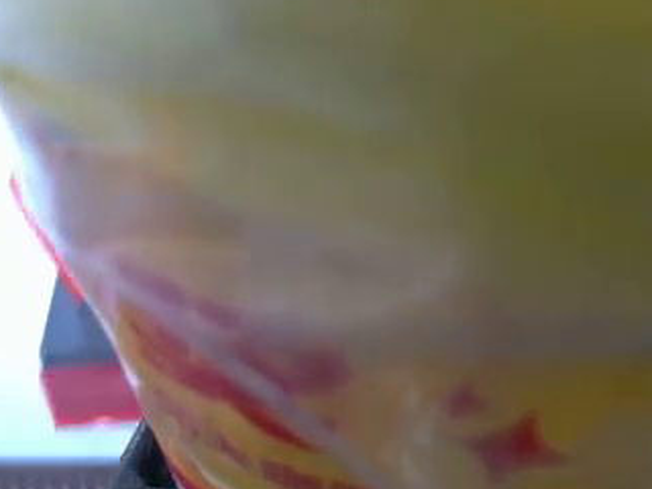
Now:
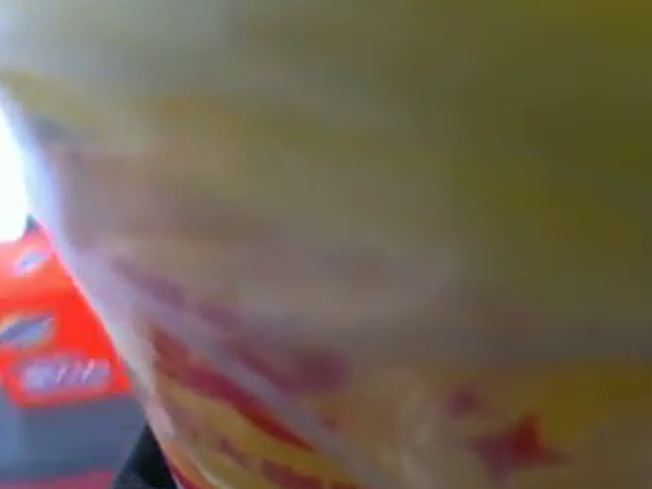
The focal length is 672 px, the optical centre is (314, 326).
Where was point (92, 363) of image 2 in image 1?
hidden
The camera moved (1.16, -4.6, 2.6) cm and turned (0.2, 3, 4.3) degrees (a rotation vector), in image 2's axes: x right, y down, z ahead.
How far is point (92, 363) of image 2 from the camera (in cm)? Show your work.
Match in image 1: hidden, so can't triangulate
Depth by eye ≈ 36.0 cm
